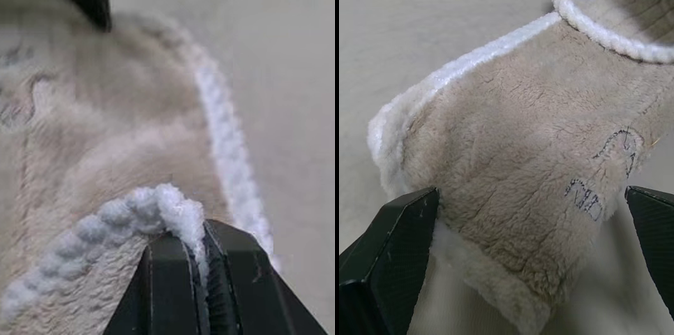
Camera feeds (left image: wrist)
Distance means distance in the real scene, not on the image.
From the spot at pixel [35, 141] to the spot at pixel [91, 219] it is 0.075 meters.
Relative to the spot at pixel [90, 242], the spot at pixel [73, 31] is further back by 0.133 meters.
The spot at pixel [35, 141] lies at roughly 0.175 meters from the camera.
Depth-wise, of the spot at pixel [91, 219] and the spot at pixel [158, 16], the nearer is the spot at pixel [91, 219].
The spot at pixel [10, 83] is at a depth of 0.193 meters.
